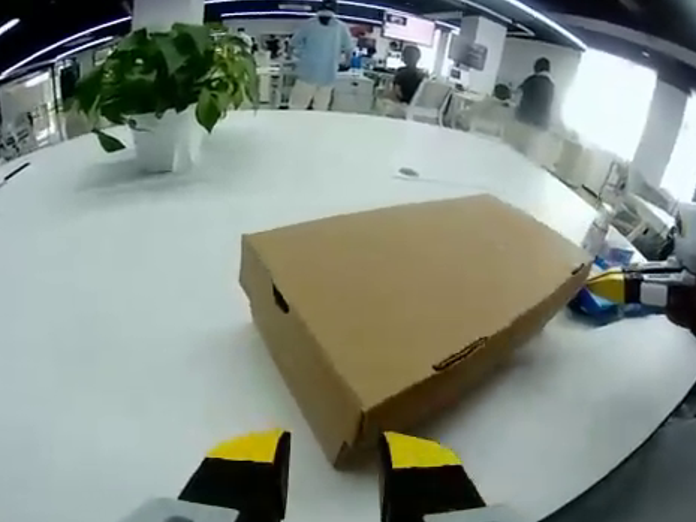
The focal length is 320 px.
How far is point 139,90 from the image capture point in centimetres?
36.1

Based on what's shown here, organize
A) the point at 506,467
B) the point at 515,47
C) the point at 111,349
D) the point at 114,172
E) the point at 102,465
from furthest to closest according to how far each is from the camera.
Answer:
the point at 515,47, the point at 114,172, the point at 111,349, the point at 506,467, the point at 102,465

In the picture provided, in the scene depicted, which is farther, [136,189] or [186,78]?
[136,189]

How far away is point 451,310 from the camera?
0.174m

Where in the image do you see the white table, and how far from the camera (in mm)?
(66,334), 216 mm

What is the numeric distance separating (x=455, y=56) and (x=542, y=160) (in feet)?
5.717

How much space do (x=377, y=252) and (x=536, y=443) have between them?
21.3 cm

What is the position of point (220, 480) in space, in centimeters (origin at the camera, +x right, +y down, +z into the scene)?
(-3.4, 5.9, 6.5)

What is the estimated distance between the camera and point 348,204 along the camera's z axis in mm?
477

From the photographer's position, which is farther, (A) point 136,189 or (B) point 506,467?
(A) point 136,189

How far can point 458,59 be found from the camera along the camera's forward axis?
2943mm

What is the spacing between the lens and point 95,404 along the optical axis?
0.174m

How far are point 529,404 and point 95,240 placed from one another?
556mm

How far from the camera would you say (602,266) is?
0.403 metres

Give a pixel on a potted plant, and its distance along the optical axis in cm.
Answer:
[168, 86], 38.4 cm

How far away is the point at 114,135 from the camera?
732mm

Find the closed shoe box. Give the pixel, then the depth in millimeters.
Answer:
(410, 302), 174 millimeters

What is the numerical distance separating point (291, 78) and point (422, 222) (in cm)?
288.7

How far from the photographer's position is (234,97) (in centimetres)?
52.7

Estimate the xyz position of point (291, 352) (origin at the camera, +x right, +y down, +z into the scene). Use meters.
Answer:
(-0.034, 0.055, 0.184)
